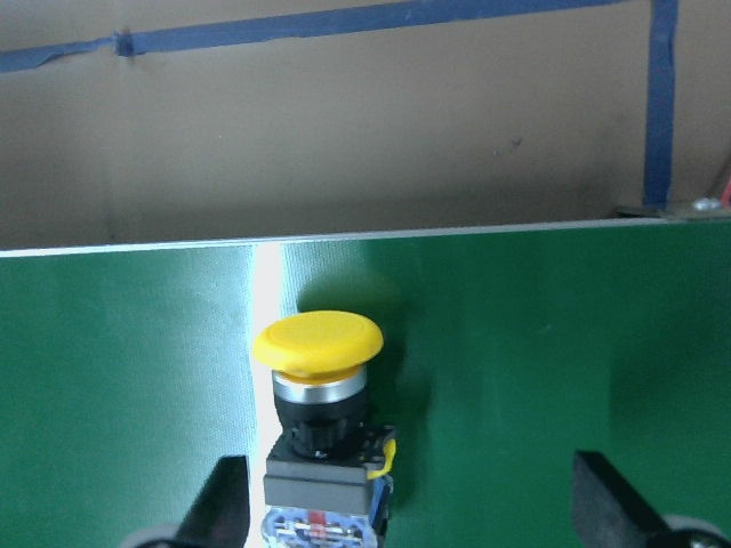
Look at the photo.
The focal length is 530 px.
The spot at (311,287): less than 30 cm from camera? Write 1 for yes and 0 for no.

1

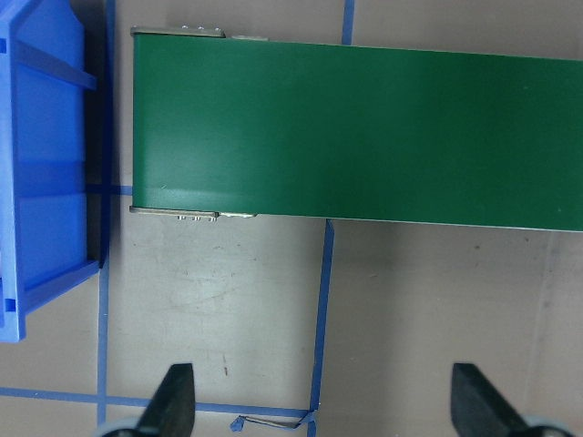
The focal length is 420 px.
The spot at (473,270): less than 20 cm from camera? Write 1 for yes and 0 for no.

0

